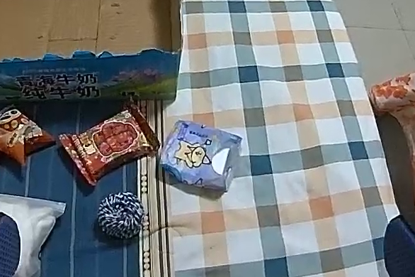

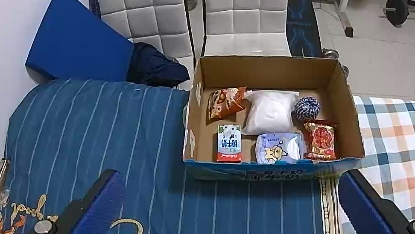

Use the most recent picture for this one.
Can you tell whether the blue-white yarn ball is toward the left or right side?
right
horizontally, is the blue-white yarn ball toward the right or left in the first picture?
left
